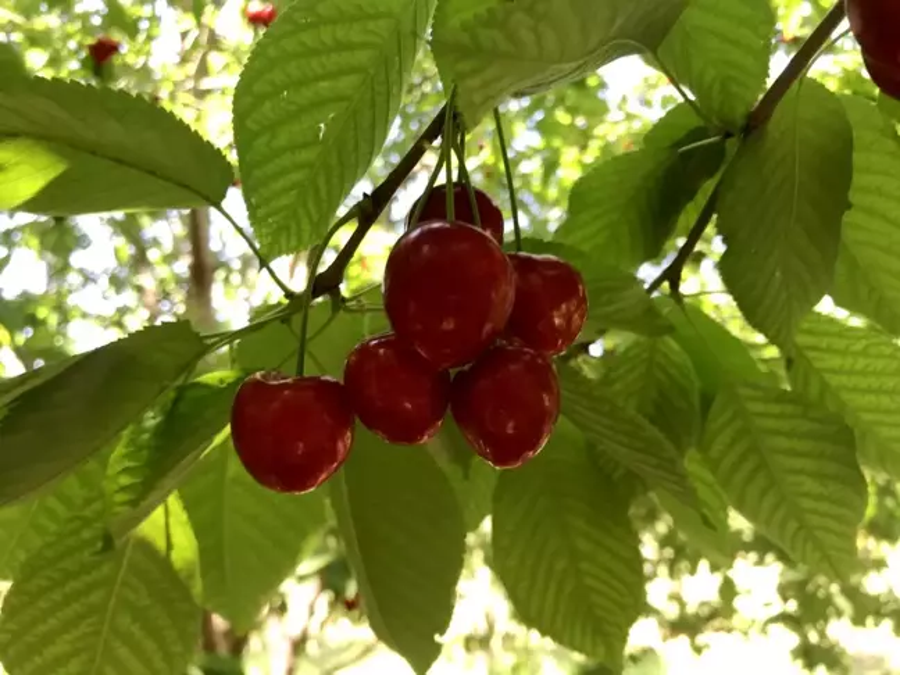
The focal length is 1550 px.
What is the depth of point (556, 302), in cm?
27.6
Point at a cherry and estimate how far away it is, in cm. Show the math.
Pixel: (447, 292)
Edges: (440, 221), (456, 365)
Span in the image = √((456 - 440)² + (365 - 221)²) = 145 px
Real span ≈ 2.4 cm
Depth = focal length · real span / span in the image = 1550 · 2.4 / 145 = 25.7 cm
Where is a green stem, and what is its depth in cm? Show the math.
Pixel: (310, 290)
Edges: (297, 374), (342, 218)
Span in the image = √((342 - 297)² + (374 - 218)²) = 162 px
Real span ≈ 3.0 cm
Depth = focal length · real span / span in the image = 1550 · 3.0 / 162 = 28.7 cm
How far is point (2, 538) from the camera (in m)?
0.336
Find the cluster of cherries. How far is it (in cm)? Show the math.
Pixel: (428, 354)
Edges: (247, 468), (572, 268)
Span in the image = √((572 - 247)² + (468 - 268)²) = 382 px
Real span ≈ 6.8 cm
Depth = focal length · real span / span in the image = 1550 · 6.8 / 382 = 27.6 cm
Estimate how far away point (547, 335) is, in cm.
28.1
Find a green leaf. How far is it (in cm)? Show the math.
Pixel: (788, 210)
Edges: (763, 332), (813, 82)
Span in the image = √((813 - 763)² + (332 - 82)²) = 255 px
Real span ≈ 4.9 cm
Depth = focal length · real span / span in the image = 1550 · 4.9 / 255 = 29.8 cm
